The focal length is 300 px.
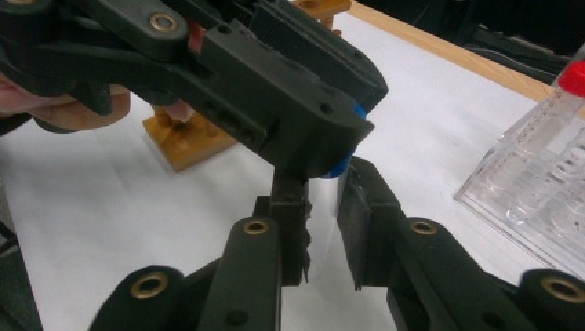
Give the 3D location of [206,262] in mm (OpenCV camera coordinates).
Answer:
(-61, 69, 211)

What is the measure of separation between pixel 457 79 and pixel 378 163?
19.9cm

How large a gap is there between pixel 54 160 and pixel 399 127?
1.091 feet

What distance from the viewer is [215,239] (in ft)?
0.735

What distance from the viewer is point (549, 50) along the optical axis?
5.635ft

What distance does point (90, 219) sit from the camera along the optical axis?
0.230 metres

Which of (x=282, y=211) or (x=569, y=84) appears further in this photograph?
(x=569, y=84)

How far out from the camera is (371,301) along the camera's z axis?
19.9cm

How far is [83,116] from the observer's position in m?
0.127

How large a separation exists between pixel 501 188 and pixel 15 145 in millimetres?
419

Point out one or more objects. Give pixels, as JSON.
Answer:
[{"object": "cap", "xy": [337, 170]}]

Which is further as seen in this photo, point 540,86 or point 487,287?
point 540,86

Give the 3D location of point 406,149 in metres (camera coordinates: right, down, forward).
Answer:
(0.113, -0.015, 0.295)

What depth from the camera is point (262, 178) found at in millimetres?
264

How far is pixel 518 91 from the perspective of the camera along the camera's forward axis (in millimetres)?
407

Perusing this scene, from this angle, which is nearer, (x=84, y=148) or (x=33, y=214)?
(x=33, y=214)

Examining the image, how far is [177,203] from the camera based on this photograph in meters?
0.243

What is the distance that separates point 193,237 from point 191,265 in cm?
2.2
